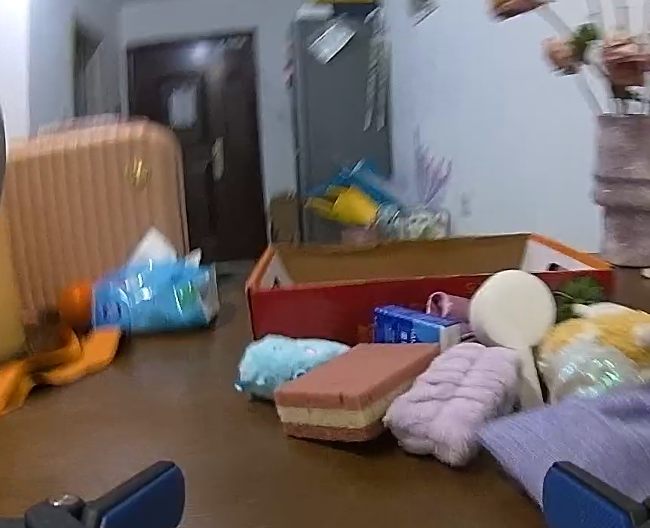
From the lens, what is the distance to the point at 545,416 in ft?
0.88

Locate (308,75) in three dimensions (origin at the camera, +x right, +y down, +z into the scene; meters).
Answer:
(-0.108, -1.092, 3.146)

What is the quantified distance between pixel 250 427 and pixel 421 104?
2.47 m

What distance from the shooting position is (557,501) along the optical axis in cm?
12.2

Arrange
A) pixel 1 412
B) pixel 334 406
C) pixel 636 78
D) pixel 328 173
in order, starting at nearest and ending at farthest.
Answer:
pixel 334 406 → pixel 1 412 → pixel 636 78 → pixel 328 173

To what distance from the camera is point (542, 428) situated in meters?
0.26

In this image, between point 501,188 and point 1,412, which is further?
point 501,188

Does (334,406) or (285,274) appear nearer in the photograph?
(334,406)

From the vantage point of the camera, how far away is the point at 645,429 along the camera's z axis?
247 millimetres

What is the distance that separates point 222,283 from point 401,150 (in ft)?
7.80

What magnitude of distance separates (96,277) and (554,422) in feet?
1.95

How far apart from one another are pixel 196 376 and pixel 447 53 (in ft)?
6.76

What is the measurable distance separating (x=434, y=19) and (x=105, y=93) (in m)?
2.88

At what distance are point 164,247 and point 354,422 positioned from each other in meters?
0.39

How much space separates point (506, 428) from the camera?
273mm

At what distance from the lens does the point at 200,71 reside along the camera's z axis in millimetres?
4663

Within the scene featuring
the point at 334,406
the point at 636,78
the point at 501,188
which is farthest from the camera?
the point at 501,188

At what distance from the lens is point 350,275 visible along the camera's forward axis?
678 millimetres

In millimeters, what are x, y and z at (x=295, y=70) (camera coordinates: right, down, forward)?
(-178, -1126, 3148)

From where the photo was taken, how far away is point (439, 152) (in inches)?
95.60

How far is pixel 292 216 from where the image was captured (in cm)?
437.2

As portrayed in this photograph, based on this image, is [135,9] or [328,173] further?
[135,9]

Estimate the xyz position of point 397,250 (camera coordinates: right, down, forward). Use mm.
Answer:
(86, -16, 676)
